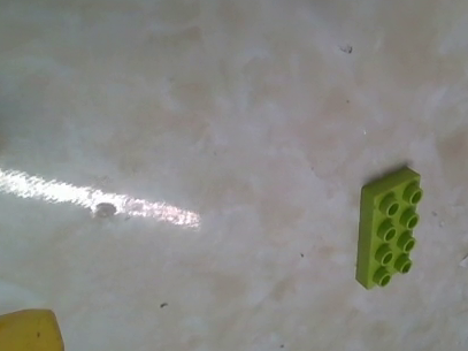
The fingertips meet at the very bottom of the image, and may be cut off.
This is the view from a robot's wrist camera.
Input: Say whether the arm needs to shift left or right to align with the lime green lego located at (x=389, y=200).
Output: right
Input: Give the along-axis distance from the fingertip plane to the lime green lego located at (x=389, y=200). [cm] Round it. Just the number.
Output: 12
